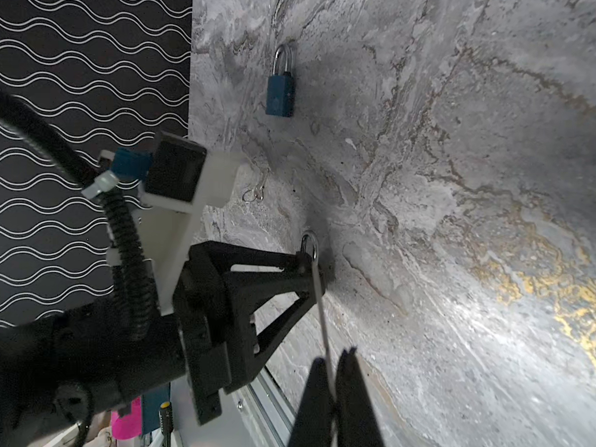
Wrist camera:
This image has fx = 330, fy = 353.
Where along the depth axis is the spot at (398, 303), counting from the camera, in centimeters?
That's 20.4 cm.
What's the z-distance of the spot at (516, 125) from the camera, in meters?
Depth: 0.132 m.
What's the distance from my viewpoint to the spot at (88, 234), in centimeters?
69.8 cm.
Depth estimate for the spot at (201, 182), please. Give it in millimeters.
Its depth is about 193 mm.
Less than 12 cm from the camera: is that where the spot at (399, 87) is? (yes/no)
No
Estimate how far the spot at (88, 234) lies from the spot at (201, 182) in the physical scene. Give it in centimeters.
It's about 61.3 cm.
